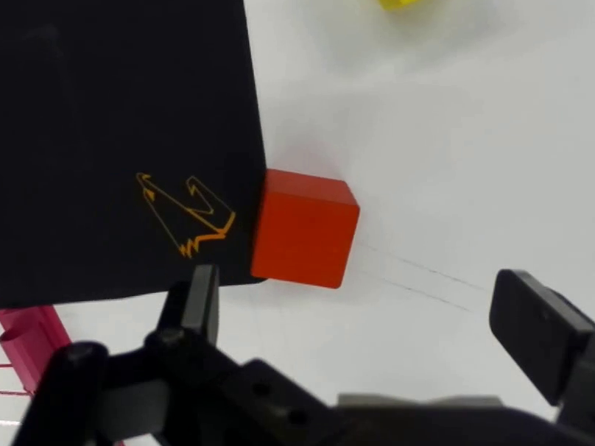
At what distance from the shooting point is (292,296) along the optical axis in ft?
1.18

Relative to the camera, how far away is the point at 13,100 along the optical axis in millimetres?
307

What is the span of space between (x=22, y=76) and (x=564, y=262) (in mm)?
345

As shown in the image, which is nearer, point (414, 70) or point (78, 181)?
point (414, 70)

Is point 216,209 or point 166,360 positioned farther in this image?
point 216,209

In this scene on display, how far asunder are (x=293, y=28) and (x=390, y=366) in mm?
231

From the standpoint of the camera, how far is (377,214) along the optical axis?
335 mm

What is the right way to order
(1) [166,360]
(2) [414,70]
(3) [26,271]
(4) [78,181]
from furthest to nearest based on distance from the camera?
(3) [26,271], (4) [78,181], (2) [414,70], (1) [166,360]

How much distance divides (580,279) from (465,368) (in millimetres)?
94

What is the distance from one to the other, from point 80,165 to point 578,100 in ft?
0.95

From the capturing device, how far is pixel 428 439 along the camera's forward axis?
0.08 meters

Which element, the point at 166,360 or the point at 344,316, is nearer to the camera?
the point at 166,360

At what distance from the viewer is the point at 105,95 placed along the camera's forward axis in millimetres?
306

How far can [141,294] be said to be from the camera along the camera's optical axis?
1.173ft

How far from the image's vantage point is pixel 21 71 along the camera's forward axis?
0.30 m

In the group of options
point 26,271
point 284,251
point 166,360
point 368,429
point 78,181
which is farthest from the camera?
point 26,271

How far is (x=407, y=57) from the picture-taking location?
0.990 feet

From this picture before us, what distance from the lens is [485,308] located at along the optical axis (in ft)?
1.18

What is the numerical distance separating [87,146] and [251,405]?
0.882ft

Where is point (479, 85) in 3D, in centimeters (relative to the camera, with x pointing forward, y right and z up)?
(30.7, 10.0, 7.7)

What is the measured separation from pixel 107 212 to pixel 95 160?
0.03 metres

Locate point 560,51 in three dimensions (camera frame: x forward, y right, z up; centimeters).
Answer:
(30.0, 14.1, 9.3)

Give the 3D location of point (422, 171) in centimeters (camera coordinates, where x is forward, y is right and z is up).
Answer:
(32.5, 7.3, 3.0)
